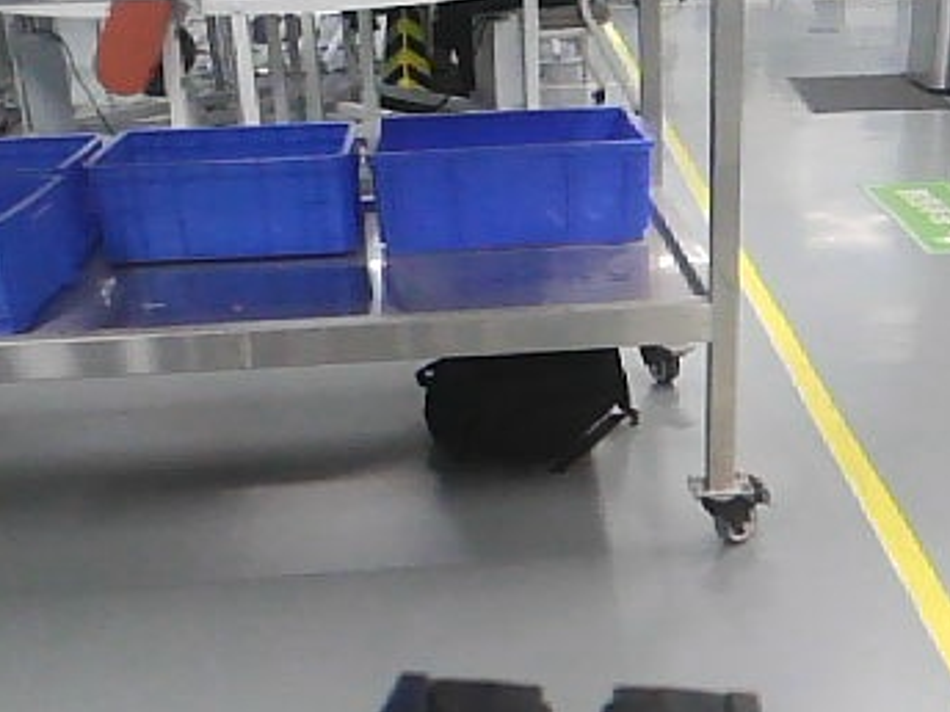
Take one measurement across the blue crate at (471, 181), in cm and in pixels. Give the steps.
True size: about 42.8 cm
Opposite edges: (377, 186), (648, 173)
Size in pixels = sqrt((648 - 377)^2 + (186 - 173)^2) = 271 px
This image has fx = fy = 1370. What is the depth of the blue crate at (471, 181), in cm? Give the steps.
Distance from the camera = focal length * true size / size in pixels = 1370 * 42.8 / 271 = 216.4 cm
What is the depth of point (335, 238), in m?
2.22
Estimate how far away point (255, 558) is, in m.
2.07
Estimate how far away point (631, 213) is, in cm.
222.3
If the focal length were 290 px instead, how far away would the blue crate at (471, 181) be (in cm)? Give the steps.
Distance from the camera = focal length * true size / size in pixels = 290 * 42.8 / 271 = 45.8 cm
